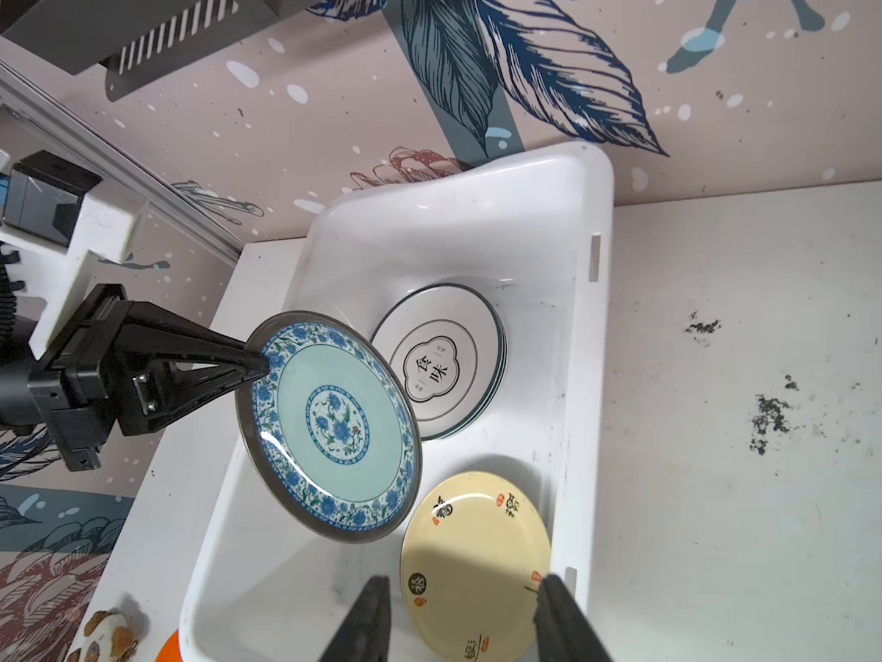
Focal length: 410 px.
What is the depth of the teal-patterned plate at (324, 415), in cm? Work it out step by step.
Physical span ≈ 15.8 cm
Edge pixels: (269, 319), (385, 533)
Span in pixels = √((385 - 269)² + (533 - 319)²) = 243 px
Depth = focal length · physical span / span in pixels = 410 · 15.8 / 243 = 26.7 cm
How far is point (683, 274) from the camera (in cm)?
40.8
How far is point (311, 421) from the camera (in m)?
0.29
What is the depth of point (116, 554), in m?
0.62
